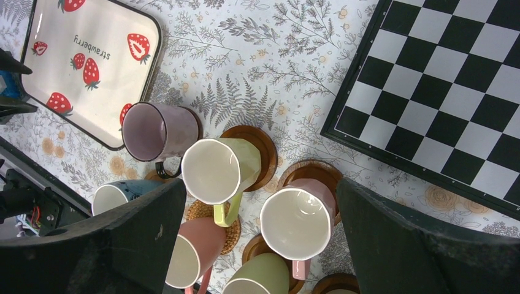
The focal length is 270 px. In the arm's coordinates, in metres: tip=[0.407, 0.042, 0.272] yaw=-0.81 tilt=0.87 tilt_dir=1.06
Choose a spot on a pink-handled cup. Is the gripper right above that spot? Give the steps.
Pink-handled cup: pixel (298, 211)
Spot straight below the gripper: (322, 152)
Error right in the image ~ -0.028 m
Error up in the image ~ -0.083 m
Image right, in the arm's axes = (cos(yaw), sin(yaw)) = (cos(-0.81), sin(-0.81)) = (0.689, -0.724)
Image up, in the arm's axes = (-sin(yaw), cos(yaw)) = (0.724, 0.689)
Move = error right * image right + error up * image up = -0.028 * (0.689, -0.724) + (-0.083) * (0.724, 0.689) = (-0.079, -0.037) m
New position = tip + move = (0.407, 0.042) + (-0.079, -0.037) = (0.328, 0.005) m
Length of the move = sqrt((-0.079)**2 + (-0.037)**2) = 0.087 m
Lined up (within 0.02 m)? 0.087 >= 0.02, so no
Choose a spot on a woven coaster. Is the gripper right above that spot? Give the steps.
Woven coaster: pixel (199, 211)
Spot straight below the gripper: (322, 152)
Error right in the image ~ -0.215 m
Error up in the image ~ -0.109 m
Image right, in the arm's axes = (cos(yaw), sin(yaw)) = (cos(-0.81), sin(-0.81)) = (0.689, -0.724)
Image up, in the arm's axes = (-sin(yaw), cos(yaw)) = (0.724, 0.689)
Move = error right * image right + error up * image up = -0.215 * (0.689, -0.724) + (-0.109) * (0.724, 0.689) = (-0.227, 0.081) m
New position = tip + move = (0.407, 0.042) + (-0.227, 0.081) = (0.180, 0.123) m
Length of the move = sqrt((-0.227)**2 + 0.081**2) = 0.241 m
Lined up (within 0.02 m)? 0.241 >= 0.02, so no
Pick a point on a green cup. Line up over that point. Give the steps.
Green cup: pixel (260, 278)
Spot straight below the gripper: (322, 152)
Error right in the image ~ -0.065 m
Error up in the image ~ -0.159 m
Image right, in the arm's axes = (cos(yaw), sin(yaw)) = (cos(-0.81), sin(-0.81)) = (0.689, -0.724)
Image up, in the arm's axes = (-sin(yaw), cos(yaw)) = (0.724, 0.689)
Move = error right * image right + error up * image up = -0.065 * (0.689, -0.724) + (-0.159) * (0.724, 0.689) = (-0.160, -0.062) m
New position = tip + move = (0.407, 0.042) + (-0.160, -0.062) = (0.247, -0.020) m
Length of the move = sqrt((-0.160)**2 + (-0.062)**2) = 0.172 m
Lined up before the move (within 0.02 m)? 0.172 >= 0.02, so no
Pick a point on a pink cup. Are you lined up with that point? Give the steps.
Pink cup: pixel (168, 136)
Spot straight below the gripper: (322, 152)
Error right in the image ~ -0.204 m
Error up in the image ~ 0.026 m
Image right, in the arm's axes = (cos(yaw), sin(yaw)) = (cos(-0.81), sin(-0.81)) = (0.689, -0.724)
Image up, in the arm's axes = (-sin(yaw), cos(yaw)) = (0.724, 0.689)
Move = error right * image right + error up * image up = -0.204 * (0.689, -0.724) + 0.026 * (0.724, 0.689) = (-0.122, 0.166) m
New position = tip + move = (0.407, 0.042) + (-0.122, 0.166) = (0.285, 0.208) m
Length of the move = sqrt((-0.122)**2 + 0.166**2) = 0.206 m
Lined up (within 0.02 m)? 0.206 >= 0.02, so no
